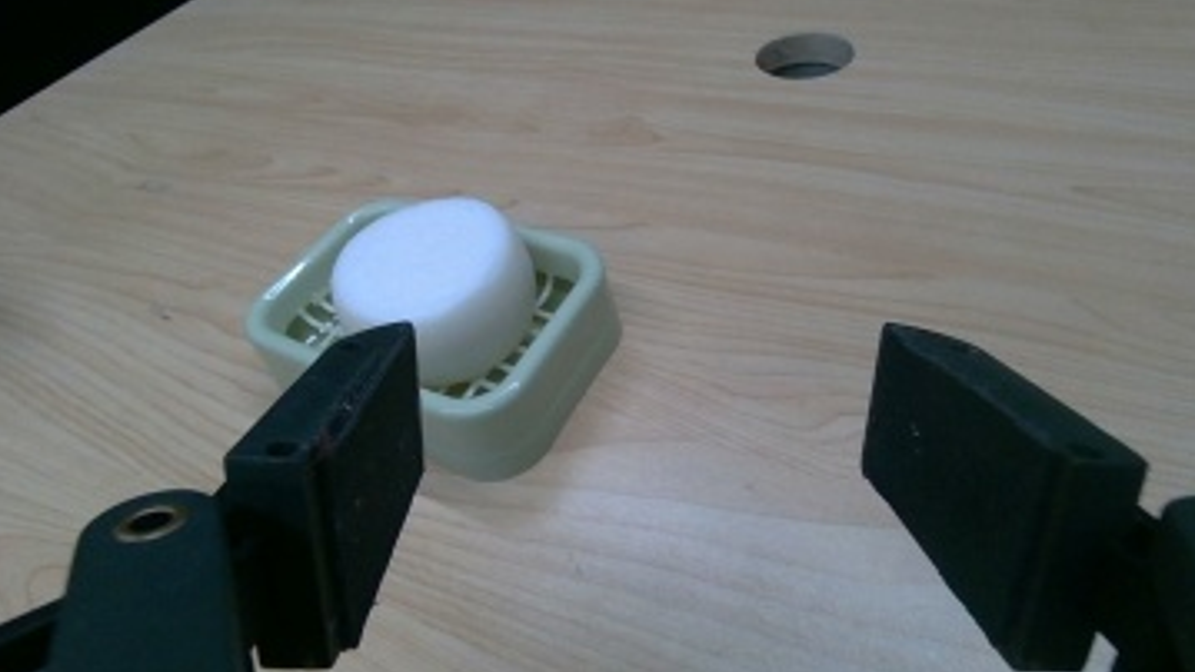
The round white soap bar lies at roughly 23.0 cm from the camera.
In reality, the round white soap bar is 6.4 cm wide.
